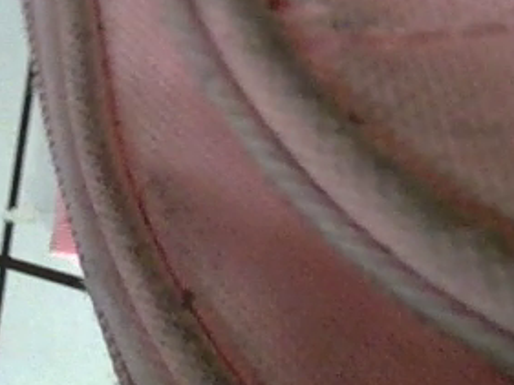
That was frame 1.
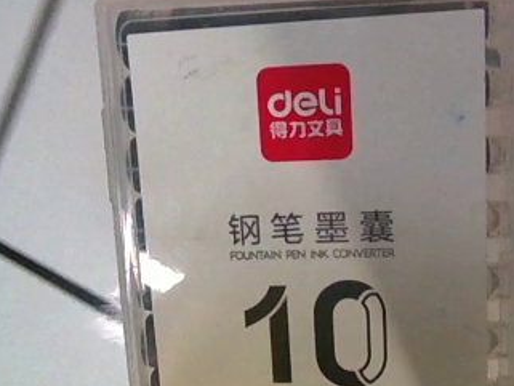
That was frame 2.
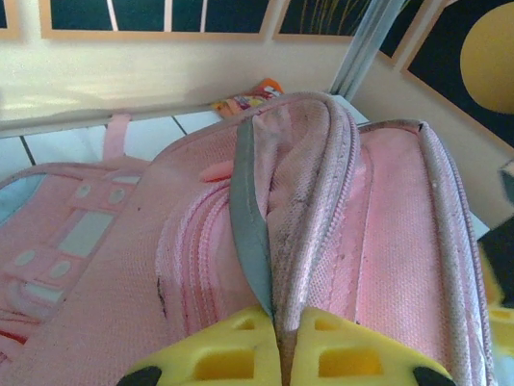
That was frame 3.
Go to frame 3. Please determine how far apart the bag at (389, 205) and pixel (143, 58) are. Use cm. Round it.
49 cm.
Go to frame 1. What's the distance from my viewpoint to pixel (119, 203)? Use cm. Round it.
8 cm.
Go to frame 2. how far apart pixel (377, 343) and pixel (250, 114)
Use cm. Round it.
3 cm.
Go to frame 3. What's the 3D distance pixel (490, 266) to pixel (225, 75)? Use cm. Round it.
54 cm.
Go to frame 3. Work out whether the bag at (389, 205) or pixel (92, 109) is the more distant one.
Pixel (92, 109).
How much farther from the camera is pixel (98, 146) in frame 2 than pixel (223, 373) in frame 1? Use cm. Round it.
10 cm.
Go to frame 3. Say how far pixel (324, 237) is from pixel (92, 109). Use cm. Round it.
51 cm.
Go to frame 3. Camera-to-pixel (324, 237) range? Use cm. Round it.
10 cm.
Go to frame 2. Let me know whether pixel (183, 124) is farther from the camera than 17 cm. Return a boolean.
False
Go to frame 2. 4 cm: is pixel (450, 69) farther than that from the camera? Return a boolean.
True
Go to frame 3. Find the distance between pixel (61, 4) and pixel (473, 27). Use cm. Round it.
63 cm.
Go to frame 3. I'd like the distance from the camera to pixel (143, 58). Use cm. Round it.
53 cm.
